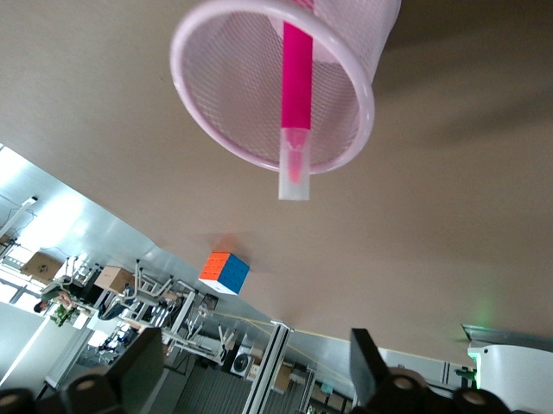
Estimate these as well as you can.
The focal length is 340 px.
What's the z-distance of the pink marker at pixel (x=295, y=78) from the camera?
(A) 25.1 centimetres
(B) 15.2 centimetres
(B) 15.2 centimetres
please estimate depth for the light pink cup at pixel (x=225, y=112)
(A) 17.6 centimetres
(B) 62.5 centimetres
(C) 33.2 centimetres
(D) 117.8 centimetres
(A) 17.6 centimetres
The spot at (x=521, y=378) vs the spot at (x=74, y=16), which is nearer the lens?
(A) the spot at (x=521, y=378)
(B) the spot at (x=74, y=16)
(B) the spot at (x=74, y=16)
Tell me the distance between the camera and the spot at (x=283, y=100).
(A) 15.6 centimetres
(B) 10.0 centimetres
(C) 6.4 centimetres
(A) 15.6 centimetres
The spot at (x=433, y=271) — depth?
(A) 25.4 centimetres
(B) 102.6 centimetres
(C) 64.4 centimetres
(D) 40.5 centimetres
(D) 40.5 centimetres
